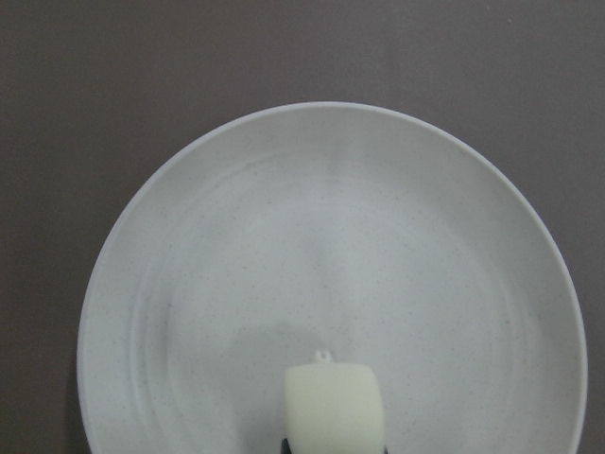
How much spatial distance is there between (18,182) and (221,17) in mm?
130

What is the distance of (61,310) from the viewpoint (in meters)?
0.19

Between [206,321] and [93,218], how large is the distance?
0.229ft

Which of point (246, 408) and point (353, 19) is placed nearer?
point (246, 408)

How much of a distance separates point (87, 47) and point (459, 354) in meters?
0.23

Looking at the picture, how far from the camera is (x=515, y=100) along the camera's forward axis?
9.44 inches

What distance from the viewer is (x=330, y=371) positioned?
138 millimetres

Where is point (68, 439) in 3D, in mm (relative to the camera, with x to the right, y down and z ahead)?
(-93, 84, 174)

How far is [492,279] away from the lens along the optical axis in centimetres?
20.1

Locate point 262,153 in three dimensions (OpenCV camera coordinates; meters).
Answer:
(-0.018, -0.034, 0.197)

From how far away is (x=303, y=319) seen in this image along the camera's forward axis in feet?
0.64

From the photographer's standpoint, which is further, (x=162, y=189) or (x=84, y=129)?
(x=84, y=129)

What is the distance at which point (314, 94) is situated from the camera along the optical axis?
0.746 feet

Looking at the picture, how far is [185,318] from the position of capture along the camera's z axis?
7.38 inches

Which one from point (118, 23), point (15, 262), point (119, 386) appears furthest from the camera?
point (118, 23)

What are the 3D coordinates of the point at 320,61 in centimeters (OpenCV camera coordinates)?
(1.0, -8.9, 23.3)

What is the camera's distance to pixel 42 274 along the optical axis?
7.47 inches

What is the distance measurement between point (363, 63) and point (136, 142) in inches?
4.88

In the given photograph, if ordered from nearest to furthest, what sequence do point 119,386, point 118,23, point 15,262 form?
point 119,386
point 15,262
point 118,23

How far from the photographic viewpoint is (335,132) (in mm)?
199

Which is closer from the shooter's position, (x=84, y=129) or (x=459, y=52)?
(x=84, y=129)

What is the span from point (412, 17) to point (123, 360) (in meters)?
0.23

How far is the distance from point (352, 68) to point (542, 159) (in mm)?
111
